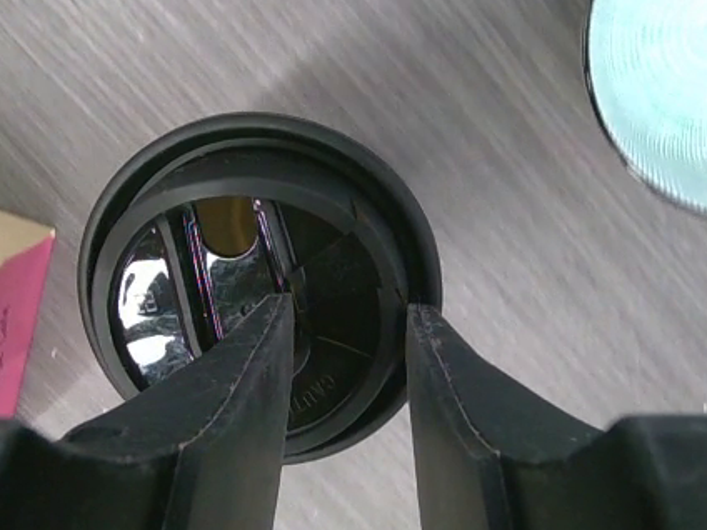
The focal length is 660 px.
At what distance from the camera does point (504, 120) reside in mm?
248

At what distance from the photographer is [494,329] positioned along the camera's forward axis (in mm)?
271

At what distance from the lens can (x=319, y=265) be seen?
14.4 centimetres

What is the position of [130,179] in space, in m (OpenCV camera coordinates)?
(-0.052, -0.020, 0.152)

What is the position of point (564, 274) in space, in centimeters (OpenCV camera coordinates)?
(8.5, 0.4, 26.2)

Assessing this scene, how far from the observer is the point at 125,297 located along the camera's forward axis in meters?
0.150

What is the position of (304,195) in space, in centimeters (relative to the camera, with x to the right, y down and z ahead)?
(-1.0, -1.5, 13.6)

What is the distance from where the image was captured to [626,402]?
0.275 meters

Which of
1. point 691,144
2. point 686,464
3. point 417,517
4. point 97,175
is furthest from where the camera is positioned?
point 417,517

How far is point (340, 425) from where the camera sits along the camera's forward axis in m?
0.155

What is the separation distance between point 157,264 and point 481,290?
15.4cm

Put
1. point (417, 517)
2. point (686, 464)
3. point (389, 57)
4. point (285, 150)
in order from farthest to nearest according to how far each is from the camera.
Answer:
1. point (417, 517)
2. point (389, 57)
3. point (285, 150)
4. point (686, 464)

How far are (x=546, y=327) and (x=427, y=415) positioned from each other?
0.183m

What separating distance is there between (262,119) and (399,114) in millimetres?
111

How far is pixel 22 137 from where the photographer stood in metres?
0.265

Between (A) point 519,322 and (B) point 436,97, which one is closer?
(B) point 436,97

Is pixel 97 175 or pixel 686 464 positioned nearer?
pixel 686 464

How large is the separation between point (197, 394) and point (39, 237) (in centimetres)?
21.0

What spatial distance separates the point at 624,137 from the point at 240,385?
0.153 meters

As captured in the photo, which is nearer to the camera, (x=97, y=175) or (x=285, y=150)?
(x=285, y=150)

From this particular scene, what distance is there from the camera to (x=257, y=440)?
97mm

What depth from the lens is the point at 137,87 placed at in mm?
256

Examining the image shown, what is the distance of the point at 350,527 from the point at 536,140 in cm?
18.9
